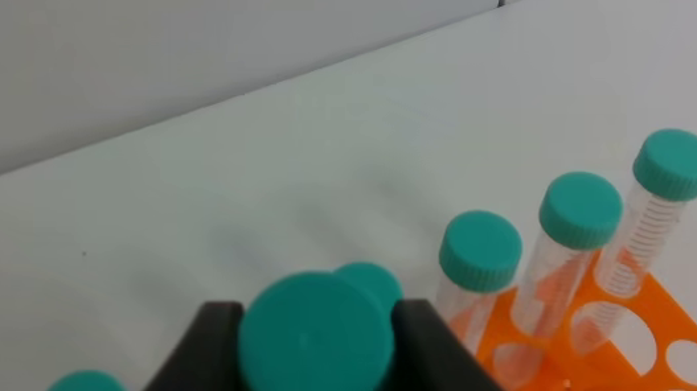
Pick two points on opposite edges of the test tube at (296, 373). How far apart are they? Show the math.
Physical span: about 1.8 cm
Edges: (241, 373), (389, 373)
Span in pixels = 389 - 241 = 148 px
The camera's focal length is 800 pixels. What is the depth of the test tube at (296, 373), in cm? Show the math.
Distance = focal length * physical span / span in pixels = 800 * 1.8 / 148 = 9.7 cm
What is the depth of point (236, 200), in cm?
32.9
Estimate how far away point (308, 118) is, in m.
0.37
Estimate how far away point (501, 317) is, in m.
0.27
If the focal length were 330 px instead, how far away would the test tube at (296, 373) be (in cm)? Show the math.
Distance = focal length * physical span / span in pixels = 330 * 1.8 / 148 = 4.0 cm
